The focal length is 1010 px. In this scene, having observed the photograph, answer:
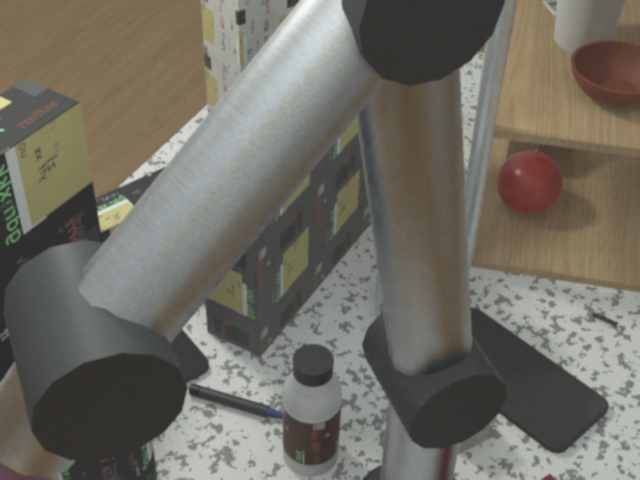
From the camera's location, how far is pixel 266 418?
2.735ft

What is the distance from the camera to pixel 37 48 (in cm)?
245.0

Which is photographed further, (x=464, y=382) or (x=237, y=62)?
(x=237, y=62)

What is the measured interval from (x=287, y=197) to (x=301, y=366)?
1.025ft

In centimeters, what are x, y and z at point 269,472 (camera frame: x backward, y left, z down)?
(-79.5, 4.0, 18.2)

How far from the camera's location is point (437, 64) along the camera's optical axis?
427 millimetres

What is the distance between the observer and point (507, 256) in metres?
0.973

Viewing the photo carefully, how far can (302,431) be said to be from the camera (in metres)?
0.756

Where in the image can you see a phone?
(538, 388)

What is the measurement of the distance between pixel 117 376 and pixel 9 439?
82 millimetres

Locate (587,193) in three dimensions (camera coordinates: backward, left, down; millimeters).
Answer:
(-1047, -276, -48)

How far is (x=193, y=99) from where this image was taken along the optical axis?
2.306 metres

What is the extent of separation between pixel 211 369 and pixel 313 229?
0.490 ft

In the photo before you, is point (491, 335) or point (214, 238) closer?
point (214, 238)

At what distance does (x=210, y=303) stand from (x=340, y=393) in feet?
0.568

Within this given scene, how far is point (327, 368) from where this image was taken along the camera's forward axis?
72.7 centimetres

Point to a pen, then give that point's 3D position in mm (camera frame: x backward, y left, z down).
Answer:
(234, 401), at (-834, 70, 133)

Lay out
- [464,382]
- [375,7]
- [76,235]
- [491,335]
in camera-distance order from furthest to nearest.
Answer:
[491,335] → [76,235] → [464,382] → [375,7]

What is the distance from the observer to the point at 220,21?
0.947 m
